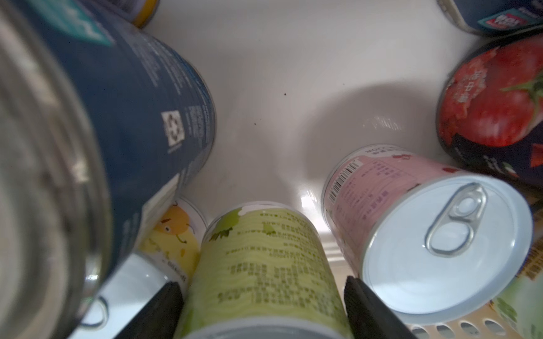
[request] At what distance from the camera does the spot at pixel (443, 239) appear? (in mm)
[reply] 94 millimeters
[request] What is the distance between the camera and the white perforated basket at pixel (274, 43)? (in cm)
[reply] 11.8 centimeters
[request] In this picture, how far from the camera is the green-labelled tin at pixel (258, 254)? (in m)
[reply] 0.075 meters
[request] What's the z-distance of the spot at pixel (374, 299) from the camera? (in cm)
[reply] 8.0 centimeters
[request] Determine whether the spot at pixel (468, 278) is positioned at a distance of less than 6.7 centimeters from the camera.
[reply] no
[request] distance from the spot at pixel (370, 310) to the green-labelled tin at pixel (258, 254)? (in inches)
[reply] 1.7 inches
